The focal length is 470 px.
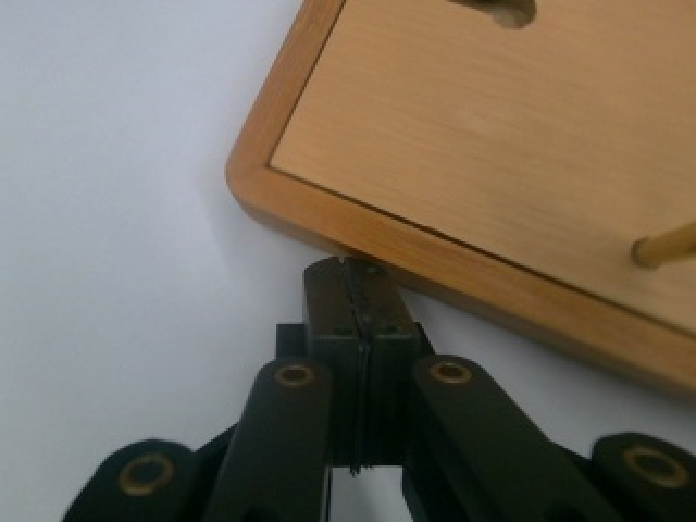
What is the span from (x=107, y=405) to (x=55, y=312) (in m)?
0.03

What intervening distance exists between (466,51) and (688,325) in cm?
8.0

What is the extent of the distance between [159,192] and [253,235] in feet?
0.09

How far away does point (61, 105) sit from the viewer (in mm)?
130

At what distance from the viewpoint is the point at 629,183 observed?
0.378 ft

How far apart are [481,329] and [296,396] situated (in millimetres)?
70

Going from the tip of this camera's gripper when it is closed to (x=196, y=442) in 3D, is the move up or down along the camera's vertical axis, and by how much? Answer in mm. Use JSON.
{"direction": "down", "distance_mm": 40}

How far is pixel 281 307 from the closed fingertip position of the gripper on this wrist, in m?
0.02

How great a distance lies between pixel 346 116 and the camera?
116mm

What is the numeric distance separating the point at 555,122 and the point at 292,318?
0.08 m

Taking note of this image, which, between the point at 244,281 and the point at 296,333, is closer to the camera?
the point at 296,333

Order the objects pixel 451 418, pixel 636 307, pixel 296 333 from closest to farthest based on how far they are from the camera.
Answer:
pixel 451 418 < pixel 296 333 < pixel 636 307

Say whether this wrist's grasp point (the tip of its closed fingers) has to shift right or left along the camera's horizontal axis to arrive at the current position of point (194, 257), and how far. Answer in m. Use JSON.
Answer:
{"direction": "left", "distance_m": 0.039}

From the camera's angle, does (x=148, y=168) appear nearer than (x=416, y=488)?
No

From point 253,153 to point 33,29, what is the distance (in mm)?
87

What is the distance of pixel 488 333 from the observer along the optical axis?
125 millimetres

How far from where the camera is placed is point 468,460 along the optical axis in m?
0.05

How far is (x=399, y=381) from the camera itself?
7.7 cm

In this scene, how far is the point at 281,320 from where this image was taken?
12.4 centimetres

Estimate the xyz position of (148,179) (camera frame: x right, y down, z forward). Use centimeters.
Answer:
(-5.5, -2.3, 12.6)

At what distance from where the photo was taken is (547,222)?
11.3cm

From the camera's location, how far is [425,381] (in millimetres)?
69

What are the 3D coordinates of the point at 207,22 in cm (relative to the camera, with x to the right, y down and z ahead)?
(-4.1, -6.9, 13.3)

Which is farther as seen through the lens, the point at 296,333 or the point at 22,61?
the point at 22,61

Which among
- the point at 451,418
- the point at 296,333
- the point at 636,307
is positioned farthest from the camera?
the point at 636,307

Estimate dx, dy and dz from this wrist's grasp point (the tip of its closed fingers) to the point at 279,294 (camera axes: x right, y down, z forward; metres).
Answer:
(-0.016, 0.003, 0.013)

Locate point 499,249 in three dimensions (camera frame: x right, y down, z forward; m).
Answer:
(0.034, -0.003, 0.112)
